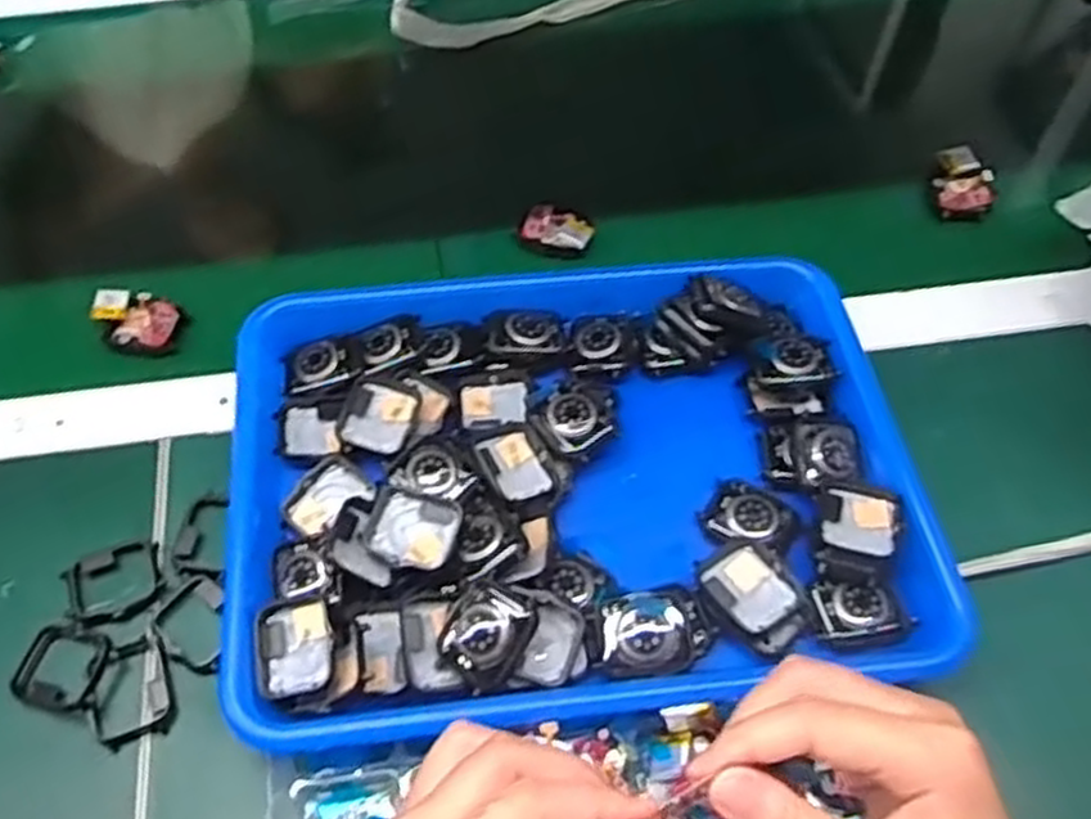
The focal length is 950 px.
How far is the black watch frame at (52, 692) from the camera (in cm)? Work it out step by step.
Endpoints: (77, 623), (43, 711)
Physical size ~ 4.3 cm
Apparent size = sqrt((77 - 43)**2 + (711 - 623)**2) = 94 px
Depth = focal length * physical size / apparent size = 950 * 4.3 / 94 = 43.5 cm
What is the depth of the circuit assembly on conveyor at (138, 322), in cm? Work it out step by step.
Endpoints: (89, 311), (185, 323)
Physical size ~ 5.6 cm
Apparent size = sqrt((185 - 89)**2 + (323 - 311)**2) = 97 px
Depth = focal length * physical size / apparent size = 950 * 5.6 / 97 = 54.8 cm
